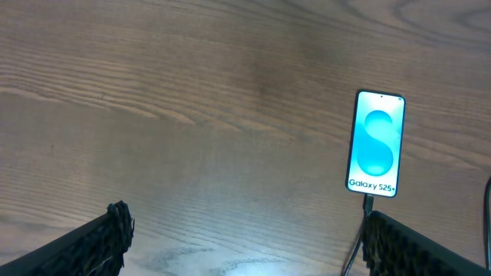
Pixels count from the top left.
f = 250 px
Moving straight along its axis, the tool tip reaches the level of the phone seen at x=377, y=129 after 277 millimeters.
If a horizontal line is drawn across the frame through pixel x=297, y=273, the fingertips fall above it.
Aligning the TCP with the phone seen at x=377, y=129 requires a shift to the right.
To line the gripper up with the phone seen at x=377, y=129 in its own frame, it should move 199 millimeters to the right and 82 millimeters down.
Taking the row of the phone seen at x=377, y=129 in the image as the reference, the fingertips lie below it.
